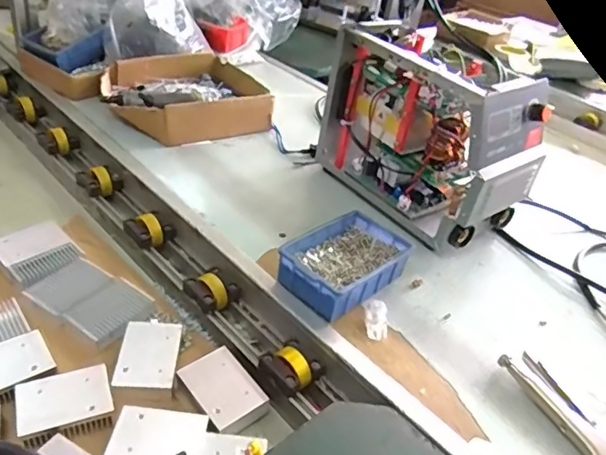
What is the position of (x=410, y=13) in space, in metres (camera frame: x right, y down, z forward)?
(0.301, -0.598, 1.485)

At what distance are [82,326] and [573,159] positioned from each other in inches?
44.94

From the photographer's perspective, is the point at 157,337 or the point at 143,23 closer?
the point at 157,337

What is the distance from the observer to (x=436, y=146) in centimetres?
72.2

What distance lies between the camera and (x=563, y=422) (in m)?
0.514

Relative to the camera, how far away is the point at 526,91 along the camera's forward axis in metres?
0.641

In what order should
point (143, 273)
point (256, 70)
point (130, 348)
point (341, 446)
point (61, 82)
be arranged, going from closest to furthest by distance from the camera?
point (341, 446) < point (130, 348) < point (143, 273) < point (61, 82) < point (256, 70)

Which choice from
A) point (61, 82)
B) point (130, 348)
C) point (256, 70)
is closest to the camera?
point (130, 348)

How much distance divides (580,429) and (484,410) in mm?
89

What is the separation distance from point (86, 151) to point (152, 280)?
33.3 centimetres

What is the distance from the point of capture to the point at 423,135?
73.4 cm

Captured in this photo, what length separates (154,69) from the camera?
100.3 cm

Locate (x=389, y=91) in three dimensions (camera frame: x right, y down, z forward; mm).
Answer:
(117, -183, 716)

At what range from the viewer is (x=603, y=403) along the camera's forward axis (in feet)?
1.826

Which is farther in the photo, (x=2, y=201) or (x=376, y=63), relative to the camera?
(x=2, y=201)

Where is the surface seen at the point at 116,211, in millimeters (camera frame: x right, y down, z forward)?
(-284, -24, 810)

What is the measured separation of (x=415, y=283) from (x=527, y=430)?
0.707ft

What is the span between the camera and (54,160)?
0.875m

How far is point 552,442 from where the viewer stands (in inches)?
19.74

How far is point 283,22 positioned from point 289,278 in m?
0.765

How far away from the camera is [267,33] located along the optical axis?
1227 millimetres

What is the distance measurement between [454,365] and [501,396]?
0.055m

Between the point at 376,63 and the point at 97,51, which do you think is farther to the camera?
the point at 97,51
